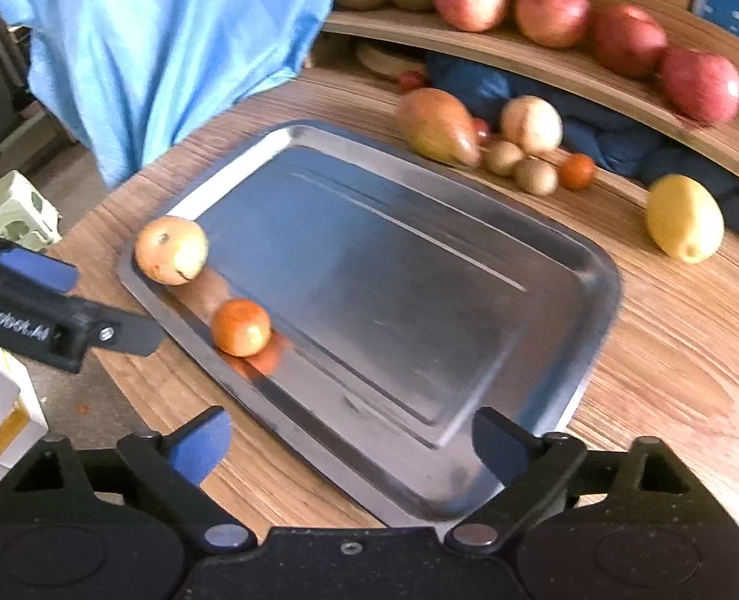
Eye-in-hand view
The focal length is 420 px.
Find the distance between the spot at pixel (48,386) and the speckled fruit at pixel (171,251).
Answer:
126.0 cm
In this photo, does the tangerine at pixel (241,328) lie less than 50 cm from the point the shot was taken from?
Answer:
yes
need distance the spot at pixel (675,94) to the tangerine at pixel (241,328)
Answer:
34.5 cm
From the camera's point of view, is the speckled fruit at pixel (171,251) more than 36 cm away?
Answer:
no
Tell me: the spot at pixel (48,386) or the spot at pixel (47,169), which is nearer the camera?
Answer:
the spot at pixel (48,386)
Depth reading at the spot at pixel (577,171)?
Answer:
27.4 cm
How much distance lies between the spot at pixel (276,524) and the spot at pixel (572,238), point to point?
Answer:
23.4 cm
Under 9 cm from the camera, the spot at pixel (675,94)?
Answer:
no
